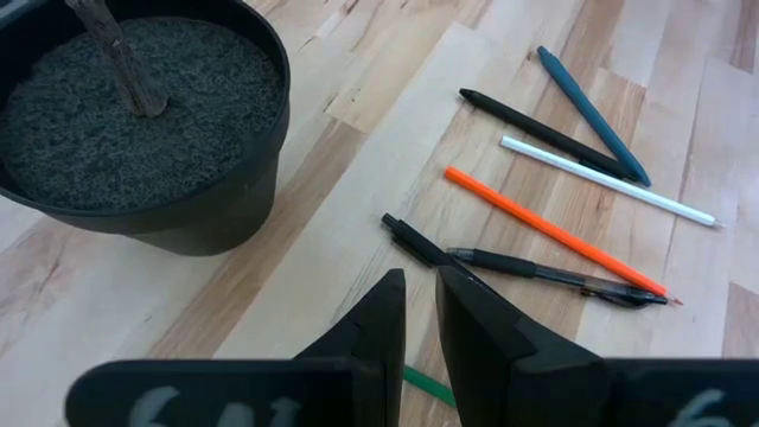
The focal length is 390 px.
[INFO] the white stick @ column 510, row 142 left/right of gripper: Right
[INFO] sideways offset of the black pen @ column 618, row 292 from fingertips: 137 mm right
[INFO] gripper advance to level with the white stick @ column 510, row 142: 188 mm
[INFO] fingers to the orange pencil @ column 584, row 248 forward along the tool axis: 134 mm
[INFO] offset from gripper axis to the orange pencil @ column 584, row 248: 122 mm right; 50 mm down
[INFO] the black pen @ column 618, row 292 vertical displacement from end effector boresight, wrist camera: 70 mm down
